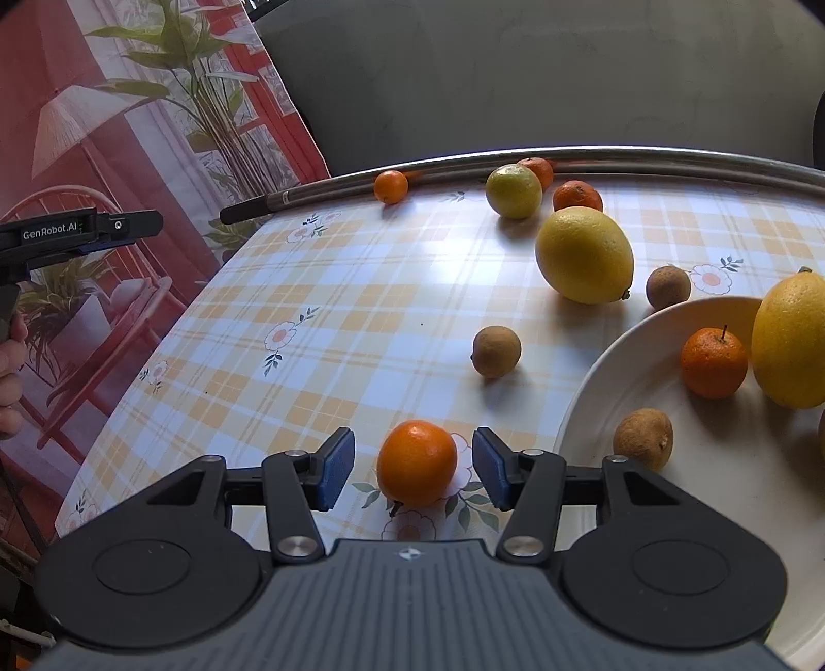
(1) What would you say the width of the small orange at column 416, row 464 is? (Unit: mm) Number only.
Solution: 33
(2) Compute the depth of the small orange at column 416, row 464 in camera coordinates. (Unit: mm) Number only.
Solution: 155
